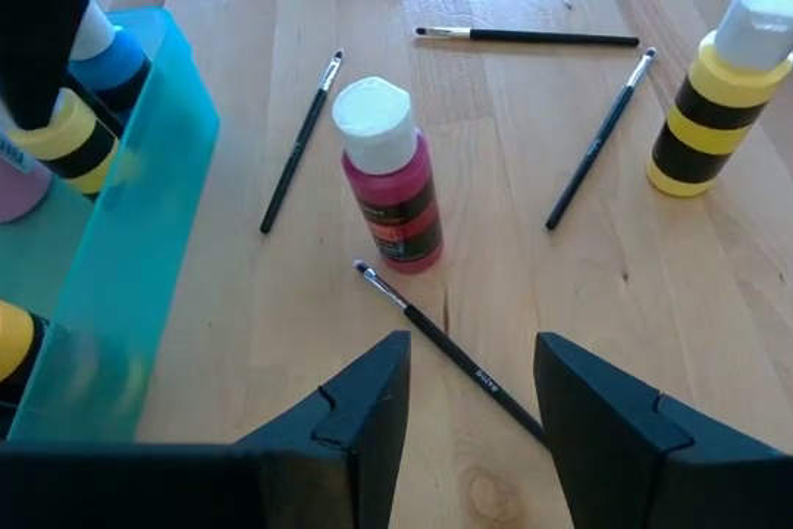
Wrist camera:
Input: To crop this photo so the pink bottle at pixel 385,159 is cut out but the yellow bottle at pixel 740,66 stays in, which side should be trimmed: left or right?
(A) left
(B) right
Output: A
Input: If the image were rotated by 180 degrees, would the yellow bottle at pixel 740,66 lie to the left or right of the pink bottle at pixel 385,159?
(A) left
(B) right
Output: A
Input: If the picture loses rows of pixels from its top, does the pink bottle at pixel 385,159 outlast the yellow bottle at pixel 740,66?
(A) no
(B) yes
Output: B
